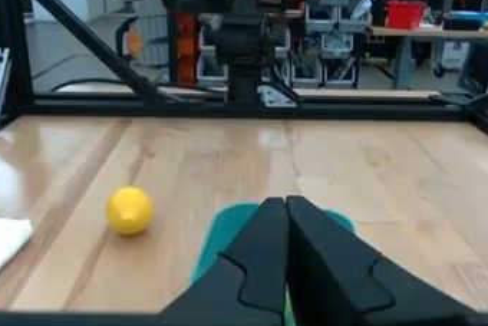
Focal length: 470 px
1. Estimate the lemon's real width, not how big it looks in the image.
39 mm
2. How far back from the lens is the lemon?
413 mm
